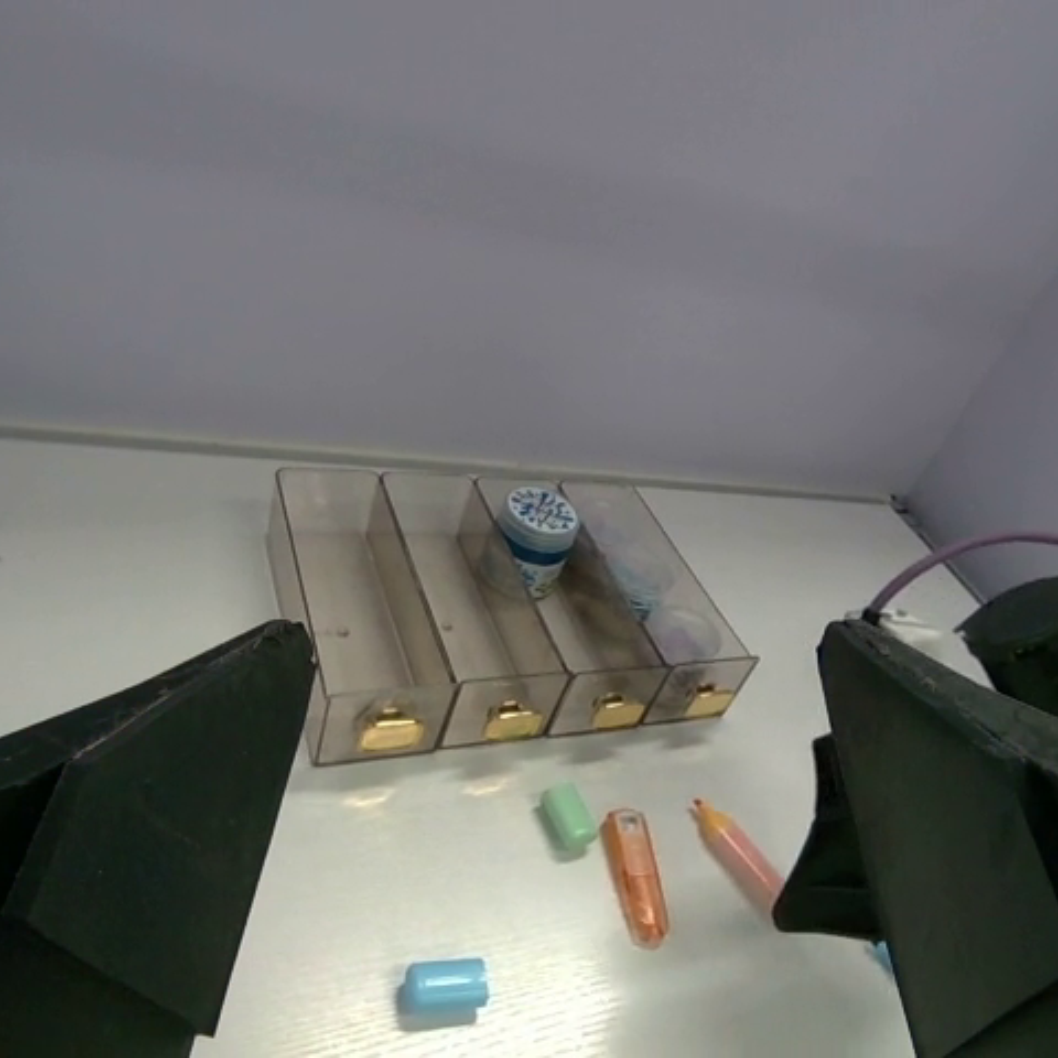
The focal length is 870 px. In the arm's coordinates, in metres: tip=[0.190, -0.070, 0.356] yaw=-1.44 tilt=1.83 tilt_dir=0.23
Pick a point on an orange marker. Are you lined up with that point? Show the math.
Orange marker: at (622, 832)
Where the gripper would land, going straight down: below the picture
Offset right in the picture ≈ 0.136 m
Offset up in the picture ≈ 0.224 m
Picture right, in the arm's axes = (cos(yaw), sin(yaw)) = (cos(-1.44), sin(-1.44)) = (0.130, -0.991)
Picture up, in the arm's axes = (-sin(yaw), cos(yaw)) = (0.991, 0.130)
Move = offset right × picture right + offset up × picture up = 0.136 × (0.130, -0.991) + 0.224 × (0.991, 0.130) = (0.240, -0.106) m
Target = tip + move = (0.190, -0.070) + (0.240, -0.106) = (0.430, -0.176) m
Length of the move = √(0.240² + (-0.106)²) = 0.262 m
Lined up (within 0.02 m)? 0.262 ≥ 0.02, so no
